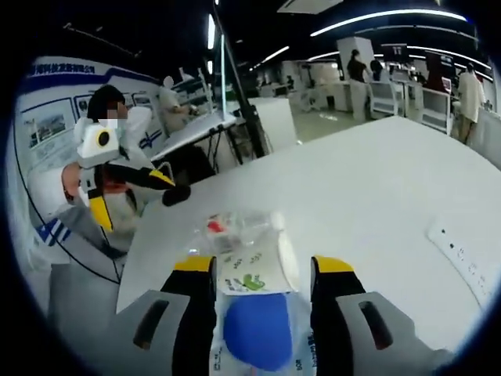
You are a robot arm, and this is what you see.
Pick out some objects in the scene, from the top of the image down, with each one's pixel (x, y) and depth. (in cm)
- white chair: [383, 99], 167.3 cm
- white chair: [315, 99], 398.1 cm
- white chair: [300, 101], 415.5 cm
- clear plastic bag: [220, 233], 22.4 cm

